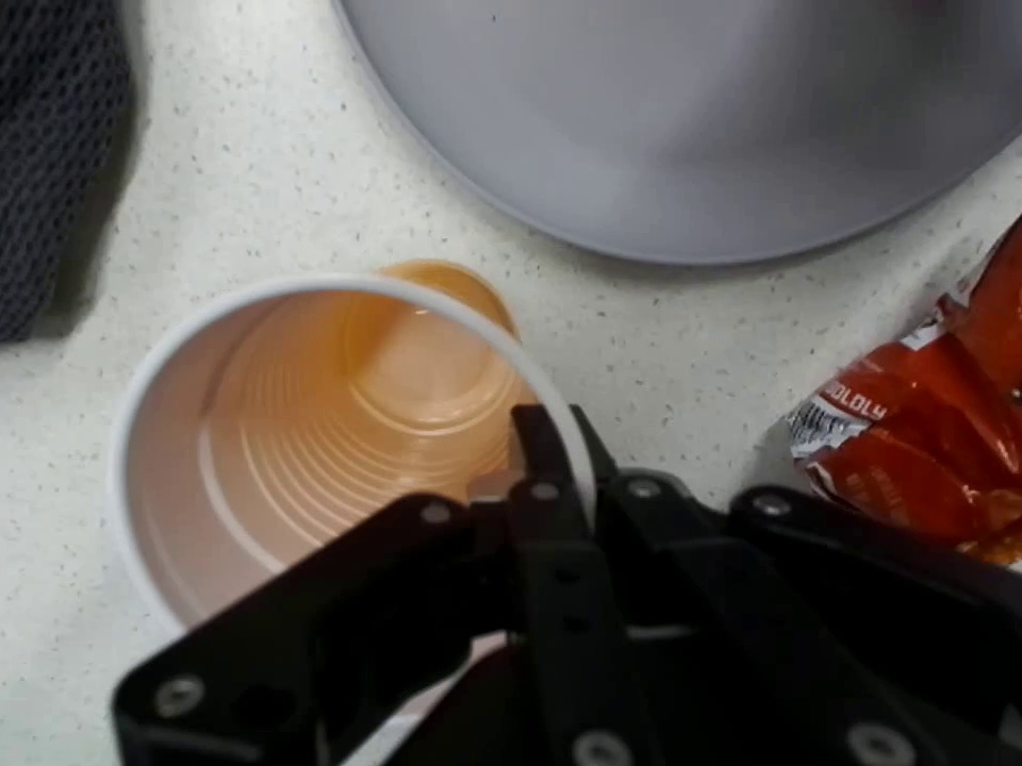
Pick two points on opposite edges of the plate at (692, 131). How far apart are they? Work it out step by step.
True size ≈ 19.7 cm
Opposite edges: (416, 132), (1019, 132)
Size in the image = 1019 − 416 = 603 px
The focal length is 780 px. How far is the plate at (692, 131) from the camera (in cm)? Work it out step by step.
Depth = focal length × true size ÷ size in the image = 780 × 19.7 ÷ 603 = 25.5 cm
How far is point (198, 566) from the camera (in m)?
0.183
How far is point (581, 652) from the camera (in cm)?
8.2
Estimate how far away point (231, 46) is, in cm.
27.3
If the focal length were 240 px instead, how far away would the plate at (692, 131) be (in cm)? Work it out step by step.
Depth = focal length × true size ÷ size in the image = 240 × 19.7 ÷ 603 = 7.8 cm
